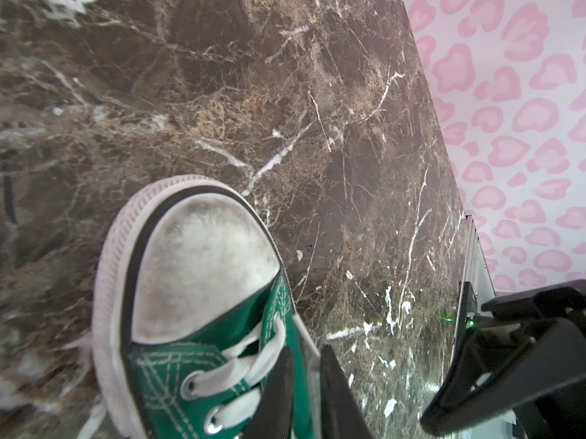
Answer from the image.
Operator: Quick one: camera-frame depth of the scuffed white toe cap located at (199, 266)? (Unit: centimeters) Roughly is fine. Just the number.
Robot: 10
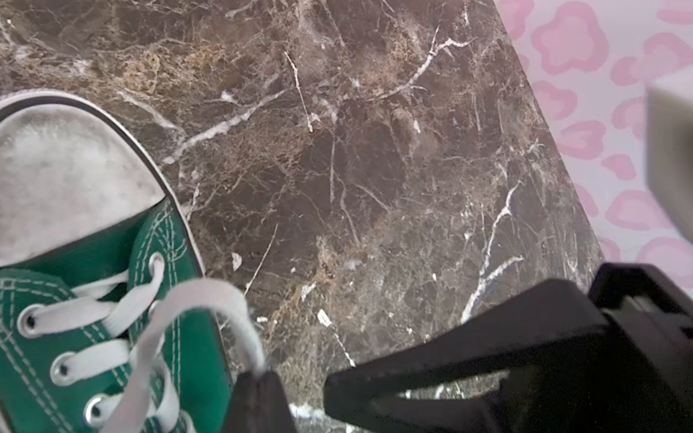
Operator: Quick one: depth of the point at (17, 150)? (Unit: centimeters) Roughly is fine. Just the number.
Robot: 11
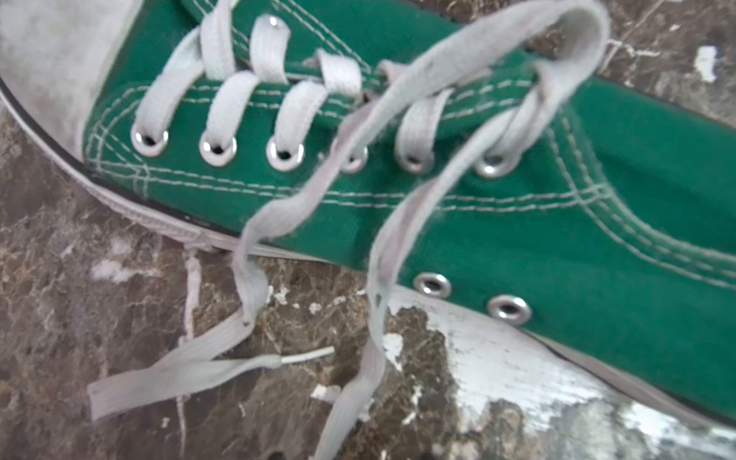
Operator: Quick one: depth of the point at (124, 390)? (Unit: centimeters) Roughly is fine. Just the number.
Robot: 12
